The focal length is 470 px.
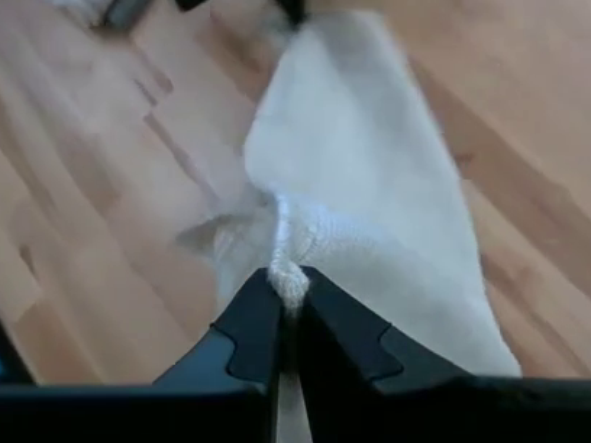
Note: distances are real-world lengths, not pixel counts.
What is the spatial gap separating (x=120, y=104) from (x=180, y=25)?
9.7 cm

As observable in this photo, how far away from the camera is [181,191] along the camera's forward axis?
0.420 m

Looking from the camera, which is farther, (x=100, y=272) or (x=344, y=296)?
(x=100, y=272)

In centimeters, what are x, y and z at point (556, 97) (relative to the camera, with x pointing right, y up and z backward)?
(20.8, 10.0, -39.6)

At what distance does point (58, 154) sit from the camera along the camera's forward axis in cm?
43.9

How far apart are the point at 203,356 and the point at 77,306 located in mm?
404

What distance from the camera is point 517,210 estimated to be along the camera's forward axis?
38.7 cm

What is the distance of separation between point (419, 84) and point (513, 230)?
0.142 meters

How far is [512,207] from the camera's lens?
388mm

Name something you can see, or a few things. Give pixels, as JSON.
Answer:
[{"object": "towel", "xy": [286, 262]}]

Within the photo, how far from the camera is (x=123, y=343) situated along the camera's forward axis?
0.406 meters

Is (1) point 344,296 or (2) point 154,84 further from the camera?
(2) point 154,84

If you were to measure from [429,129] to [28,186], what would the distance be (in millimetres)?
376

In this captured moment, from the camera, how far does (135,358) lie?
1.322 feet

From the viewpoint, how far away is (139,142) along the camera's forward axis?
0.431m

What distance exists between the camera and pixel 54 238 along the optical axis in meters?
0.427

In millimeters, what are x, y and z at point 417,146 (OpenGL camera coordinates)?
(91, 56, -364)

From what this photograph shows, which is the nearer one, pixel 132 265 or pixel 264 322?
pixel 264 322
